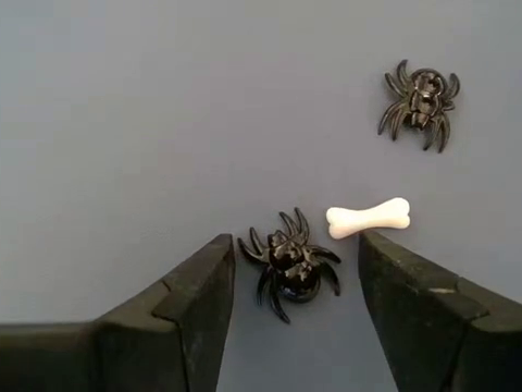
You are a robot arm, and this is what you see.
wrist-cam gripper alignment to the white bone: 22 millimetres to the right / 11 millimetres up
gap fingertips the black spider: 4 millimetres
